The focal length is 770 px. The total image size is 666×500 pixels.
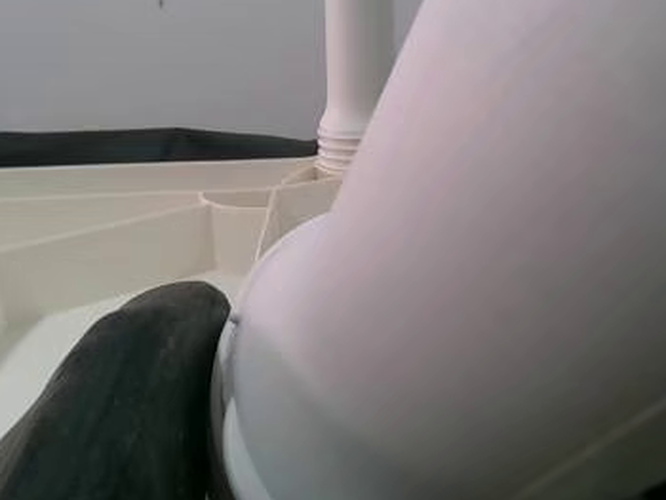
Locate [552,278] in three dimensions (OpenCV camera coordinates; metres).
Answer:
(0.016, 0.002, 0.056)

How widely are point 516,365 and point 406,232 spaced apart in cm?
1.3

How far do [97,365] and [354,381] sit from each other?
0.023 meters

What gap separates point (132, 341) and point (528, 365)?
3.6 cm

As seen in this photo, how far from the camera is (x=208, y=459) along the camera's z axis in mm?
74

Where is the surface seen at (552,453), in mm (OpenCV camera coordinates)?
(17, 16, 59)

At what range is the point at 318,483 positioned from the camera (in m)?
0.067

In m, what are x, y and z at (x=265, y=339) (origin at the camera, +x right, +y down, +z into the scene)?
(-0.006, 0.008, 0.070)

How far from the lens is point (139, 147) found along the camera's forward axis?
615 millimetres

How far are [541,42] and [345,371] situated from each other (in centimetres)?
2.9

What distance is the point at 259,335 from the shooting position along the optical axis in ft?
0.234

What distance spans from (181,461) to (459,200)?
3.3cm

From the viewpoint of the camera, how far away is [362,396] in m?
0.061

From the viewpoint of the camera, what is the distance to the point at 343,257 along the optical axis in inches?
2.42

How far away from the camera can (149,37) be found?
23.84 inches

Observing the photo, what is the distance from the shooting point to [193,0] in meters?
0.590

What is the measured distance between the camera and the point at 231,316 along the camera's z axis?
8.0 centimetres

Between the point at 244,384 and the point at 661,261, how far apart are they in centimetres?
3.8
